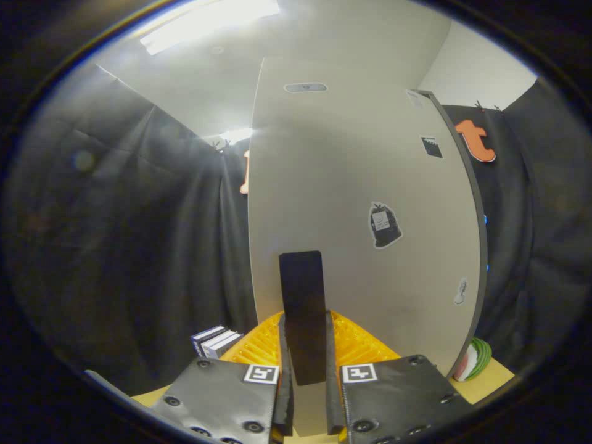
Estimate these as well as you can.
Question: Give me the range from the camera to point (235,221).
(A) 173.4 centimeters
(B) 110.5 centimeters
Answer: B

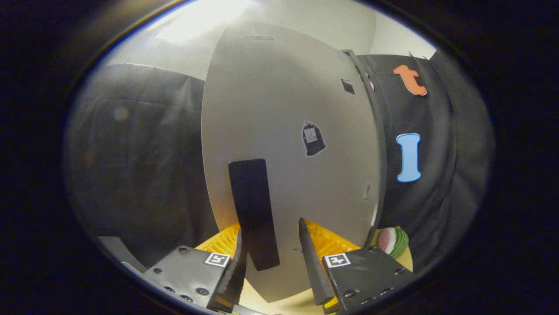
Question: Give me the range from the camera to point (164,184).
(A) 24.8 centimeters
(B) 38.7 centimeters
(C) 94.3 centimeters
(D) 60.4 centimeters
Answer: D

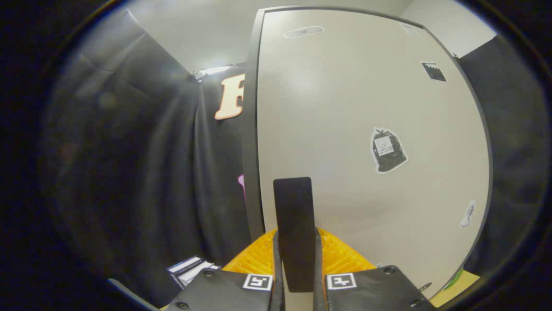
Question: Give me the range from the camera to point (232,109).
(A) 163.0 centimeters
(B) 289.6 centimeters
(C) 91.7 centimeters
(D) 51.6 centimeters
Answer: C

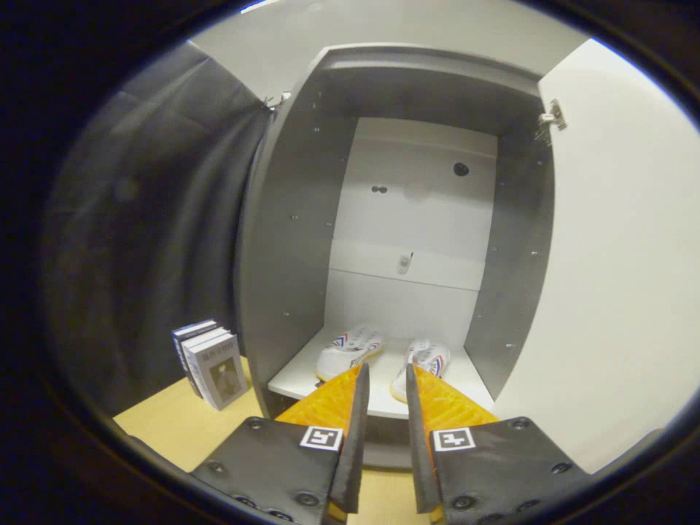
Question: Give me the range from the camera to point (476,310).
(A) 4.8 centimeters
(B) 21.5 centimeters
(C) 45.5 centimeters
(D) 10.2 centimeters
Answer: C

